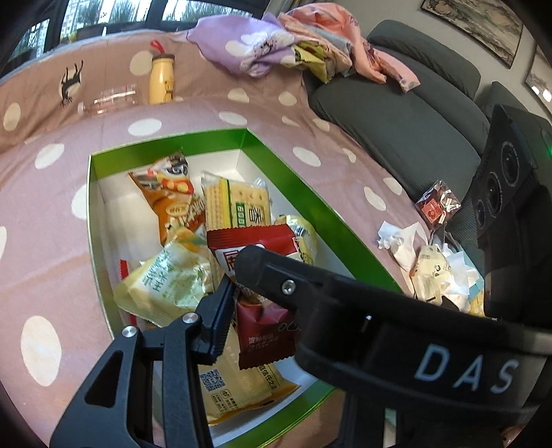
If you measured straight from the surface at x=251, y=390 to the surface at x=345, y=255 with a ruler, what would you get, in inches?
Around 6.0 inches, point to point.
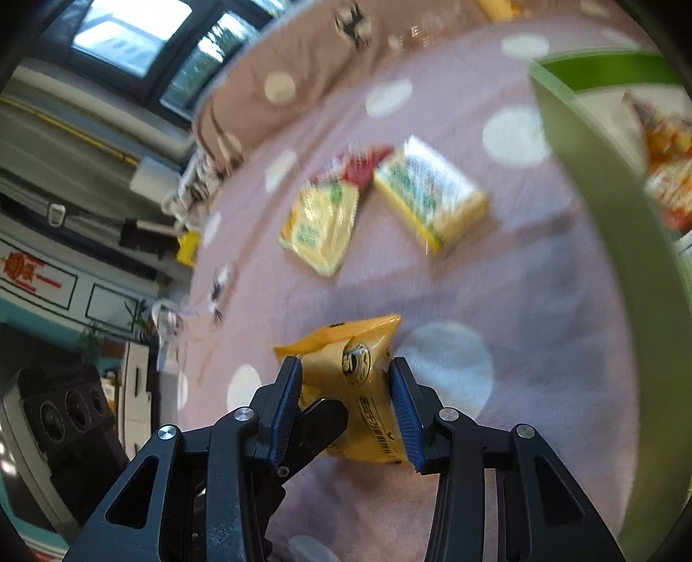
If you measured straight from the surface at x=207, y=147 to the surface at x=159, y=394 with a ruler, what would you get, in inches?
Around 76.1 inches, point to point.
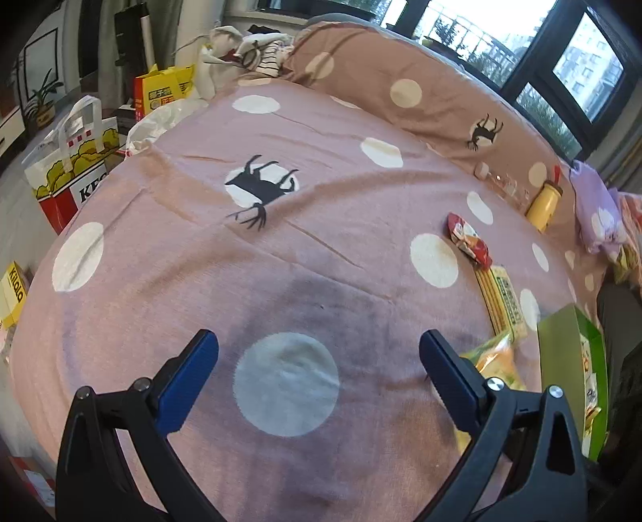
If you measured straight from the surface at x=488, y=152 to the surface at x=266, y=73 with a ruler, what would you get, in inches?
Around 21.0 inches, point to point.
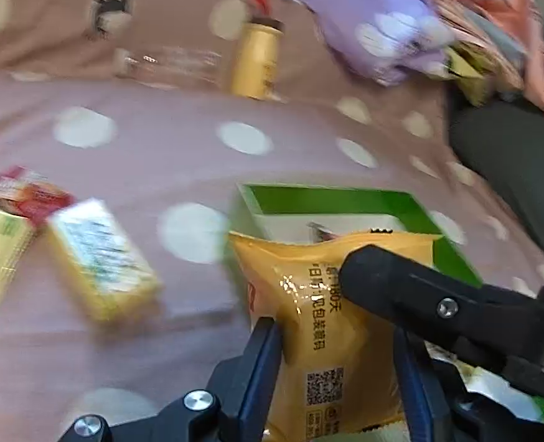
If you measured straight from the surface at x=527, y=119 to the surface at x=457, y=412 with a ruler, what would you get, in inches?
Around 38.2 inches, point to point.
